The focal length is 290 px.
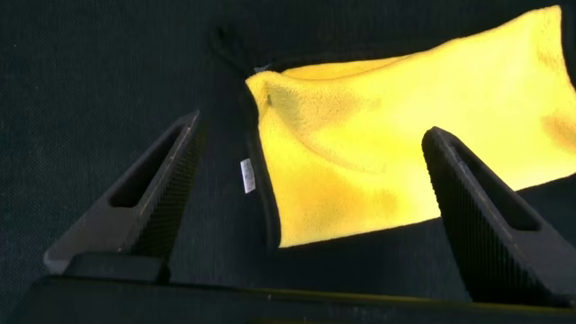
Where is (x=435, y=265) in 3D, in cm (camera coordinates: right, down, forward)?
(13.0, 8.9, 24.5)

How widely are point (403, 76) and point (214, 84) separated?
0.467ft

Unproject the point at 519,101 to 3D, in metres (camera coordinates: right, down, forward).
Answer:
(0.194, -0.049, 0.235)

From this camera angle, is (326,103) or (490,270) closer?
(490,270)

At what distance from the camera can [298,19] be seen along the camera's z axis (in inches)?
9.10

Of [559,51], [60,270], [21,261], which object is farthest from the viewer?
[559,51]

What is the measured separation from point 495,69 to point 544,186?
127 mm

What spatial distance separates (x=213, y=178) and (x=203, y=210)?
2.4 centimetres

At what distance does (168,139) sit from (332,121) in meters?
0.132

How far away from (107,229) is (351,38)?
227 millimetres

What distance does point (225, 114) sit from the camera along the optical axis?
8.51 inches

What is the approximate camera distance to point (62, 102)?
195 millimetres

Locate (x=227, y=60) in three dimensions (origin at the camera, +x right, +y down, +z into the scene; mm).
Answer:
(-42, -75, 219)

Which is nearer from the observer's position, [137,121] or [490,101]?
[137,121]

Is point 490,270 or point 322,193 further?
point 322,193

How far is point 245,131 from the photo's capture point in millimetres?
214

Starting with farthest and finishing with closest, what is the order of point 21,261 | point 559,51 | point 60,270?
point 559,51 → point 21,261 → point 60,270

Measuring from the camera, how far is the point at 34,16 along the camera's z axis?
197 mm

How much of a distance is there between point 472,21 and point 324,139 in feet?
0.626

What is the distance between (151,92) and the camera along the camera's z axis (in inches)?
8.14

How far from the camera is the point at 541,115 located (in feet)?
0.764

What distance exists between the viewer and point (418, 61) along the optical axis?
221 millimetres

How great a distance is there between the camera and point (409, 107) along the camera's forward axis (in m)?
0.224
